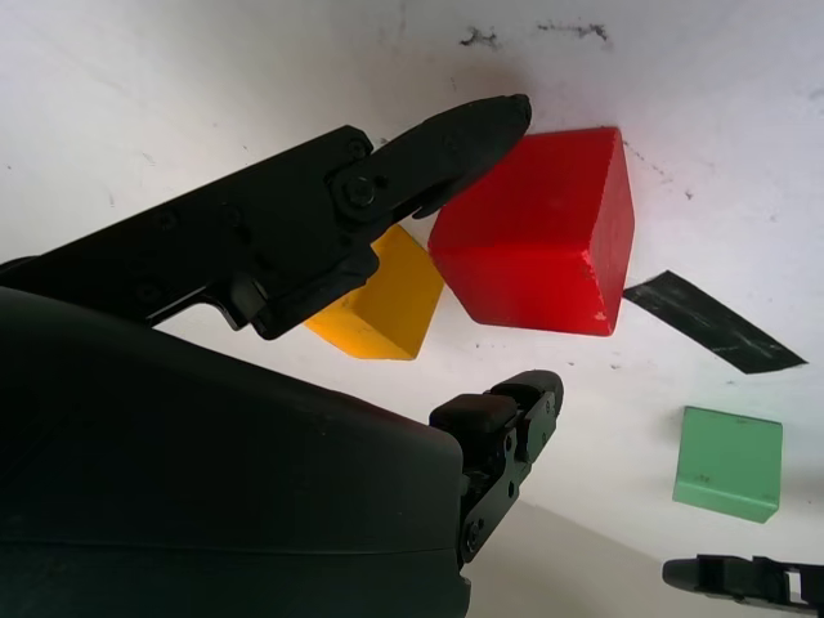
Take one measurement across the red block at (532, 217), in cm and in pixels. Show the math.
Real span ≈ 6.2 cm
Edge pixels: (521, 327), (542, 134)
Apparent span = √((542 - 521)² + (327 - 134)²) = 194 px
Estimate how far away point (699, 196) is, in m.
0.158
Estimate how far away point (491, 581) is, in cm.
105.8
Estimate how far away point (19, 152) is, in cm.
32.0
